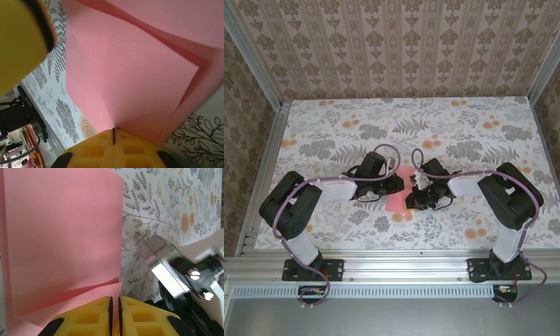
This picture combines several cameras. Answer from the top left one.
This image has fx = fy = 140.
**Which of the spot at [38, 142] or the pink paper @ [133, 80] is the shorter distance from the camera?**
The pink paper @ [133, 80].

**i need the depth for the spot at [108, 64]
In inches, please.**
About 3.1 in.

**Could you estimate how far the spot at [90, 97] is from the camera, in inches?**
About 4.2 in.

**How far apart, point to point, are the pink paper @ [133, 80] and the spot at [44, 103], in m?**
About 0.218 m.

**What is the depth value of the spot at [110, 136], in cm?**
About 7.8 cm.

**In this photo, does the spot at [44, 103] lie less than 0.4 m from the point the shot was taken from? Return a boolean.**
True

